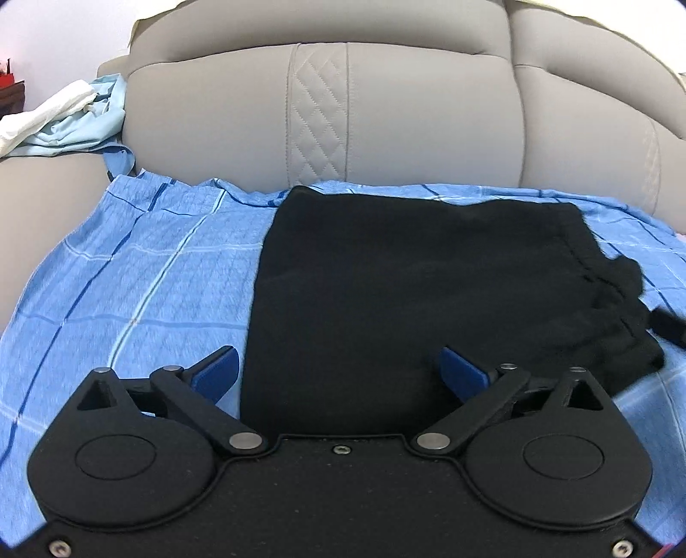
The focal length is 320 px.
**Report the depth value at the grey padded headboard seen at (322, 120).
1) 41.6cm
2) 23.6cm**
1

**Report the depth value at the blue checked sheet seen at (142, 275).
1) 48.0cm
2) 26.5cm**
2

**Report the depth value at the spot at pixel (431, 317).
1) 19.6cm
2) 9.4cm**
1

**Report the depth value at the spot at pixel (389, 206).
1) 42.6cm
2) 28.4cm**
2

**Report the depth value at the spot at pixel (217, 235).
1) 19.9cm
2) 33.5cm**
2

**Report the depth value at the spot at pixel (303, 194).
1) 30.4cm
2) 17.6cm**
1

